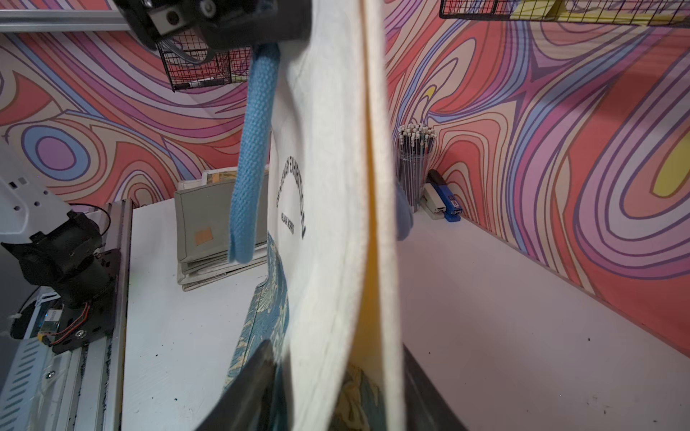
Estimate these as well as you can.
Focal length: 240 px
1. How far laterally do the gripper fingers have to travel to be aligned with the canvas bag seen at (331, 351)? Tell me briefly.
1mm to the left.
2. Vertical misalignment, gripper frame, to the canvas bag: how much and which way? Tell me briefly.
26mm up in the tool frame.
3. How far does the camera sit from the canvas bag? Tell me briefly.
Looks like 67mm.
